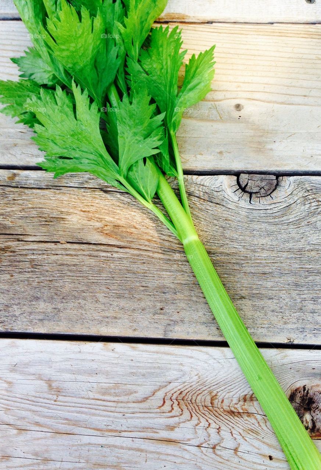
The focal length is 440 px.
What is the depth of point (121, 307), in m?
0.388
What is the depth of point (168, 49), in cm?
35.5
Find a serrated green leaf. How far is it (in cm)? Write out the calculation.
Pixel: (71, 135)
Endpoints: (42, 90), (116, 186)
Span in pixels = sqrt((116 - 42)^2 + (186 - 90)^2) = 121 px
True span: about 9.8 cm
Depth = focal length * true span / span in pixels = 440 * 9.8 / 121 = 35.6 cm
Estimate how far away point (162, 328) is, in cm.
38.6
